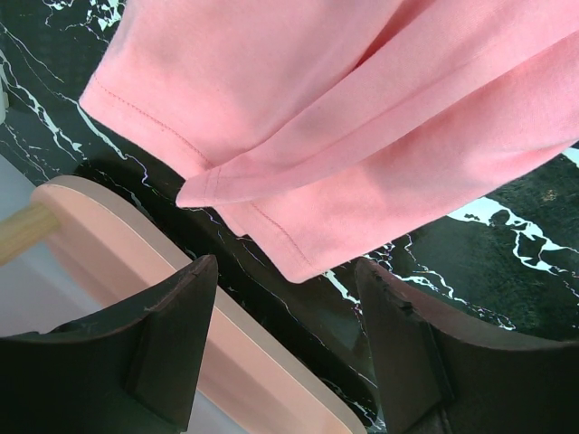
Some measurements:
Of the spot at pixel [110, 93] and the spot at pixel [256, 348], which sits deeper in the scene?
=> spot at pixel [256, 348]
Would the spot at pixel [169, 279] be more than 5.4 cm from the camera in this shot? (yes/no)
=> Yes
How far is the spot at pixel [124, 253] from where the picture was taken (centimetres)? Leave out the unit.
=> 28.2
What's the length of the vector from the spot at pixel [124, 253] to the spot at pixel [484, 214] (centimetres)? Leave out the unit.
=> 25.5
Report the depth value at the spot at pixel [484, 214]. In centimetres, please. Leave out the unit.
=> 16.3
